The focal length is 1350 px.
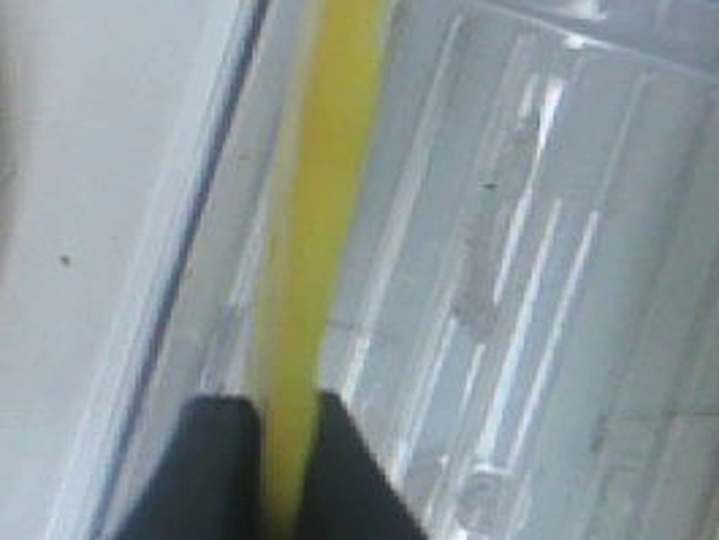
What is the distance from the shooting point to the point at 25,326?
0.709ft

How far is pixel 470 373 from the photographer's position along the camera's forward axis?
0.23 meters

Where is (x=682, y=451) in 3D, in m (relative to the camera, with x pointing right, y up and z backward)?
(0.054, -0.030, -0.240)

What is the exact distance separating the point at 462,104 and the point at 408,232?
2.3cm

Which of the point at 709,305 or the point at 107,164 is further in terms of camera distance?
the point at 709,305

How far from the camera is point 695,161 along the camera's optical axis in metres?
0.23

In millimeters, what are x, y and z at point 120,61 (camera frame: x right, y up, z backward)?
(-38, 33, -209)

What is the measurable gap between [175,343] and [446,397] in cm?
4.6

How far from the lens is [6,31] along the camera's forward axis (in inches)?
8.09

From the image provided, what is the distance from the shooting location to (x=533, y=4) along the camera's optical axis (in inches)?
8.58

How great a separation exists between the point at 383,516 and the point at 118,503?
0.444 ft

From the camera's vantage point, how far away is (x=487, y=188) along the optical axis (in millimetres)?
224

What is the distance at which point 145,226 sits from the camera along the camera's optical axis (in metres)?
0.22

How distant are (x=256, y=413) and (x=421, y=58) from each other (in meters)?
0.11

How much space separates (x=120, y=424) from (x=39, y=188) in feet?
0.14

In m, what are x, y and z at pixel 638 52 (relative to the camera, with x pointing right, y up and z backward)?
(0.045, 0.036, -0.223)

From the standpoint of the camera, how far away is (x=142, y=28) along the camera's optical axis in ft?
0.69

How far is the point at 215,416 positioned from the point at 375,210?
0.369ft

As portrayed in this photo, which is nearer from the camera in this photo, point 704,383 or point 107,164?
point 107,164

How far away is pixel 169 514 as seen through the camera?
9.5 cm
